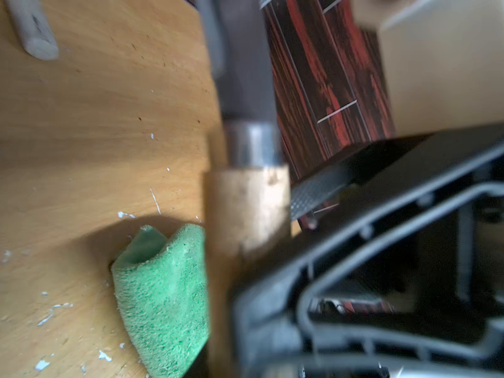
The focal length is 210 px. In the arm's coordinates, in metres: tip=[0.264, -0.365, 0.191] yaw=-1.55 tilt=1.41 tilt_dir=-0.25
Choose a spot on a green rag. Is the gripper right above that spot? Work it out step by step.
Green rag: pixel (157, 269)
Spot straight below the gripper: (80, 356)
Offset right in the picture ≈ 0.000 m
Offset up in the picture ≈ 0.049 m
Picture right, in the arm's axes = (cos(yaw), sin(yaw)) = (cos(-1.55), sin(-1.55)) = (0.021, -1.000)
Picture up, in the arm's axes = (-sin(yaw), cos(yaw)) = (1.000, 0.021)
Move = offset right × picture right + offset up × picture up = 0.000 × (0.021, -1.000) + 0.049 × (1.000, 0.021) = (0.049, 0.001) m
Target = tip + move = (0.264, -0.365) + (0.049, 0.001) = (0.313, -0.364) m
Length of the move = √(0.049² + 0.001²) = 0.049 m
Lined up (within 0.02 m)? 0.049 ≥ 0.02, so no
